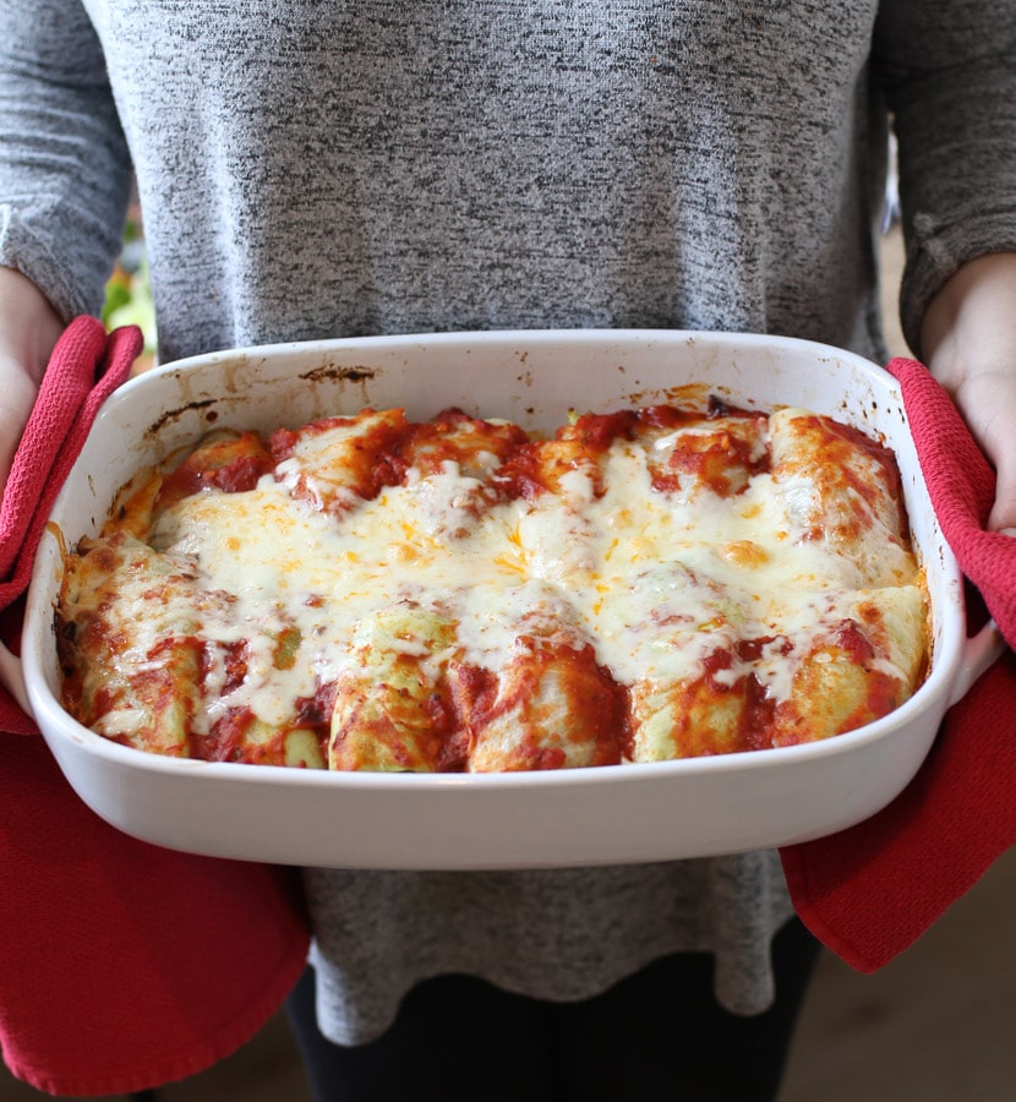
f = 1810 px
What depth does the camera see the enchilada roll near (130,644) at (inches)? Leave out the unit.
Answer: 26.0
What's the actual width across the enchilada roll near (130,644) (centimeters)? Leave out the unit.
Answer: 5.1
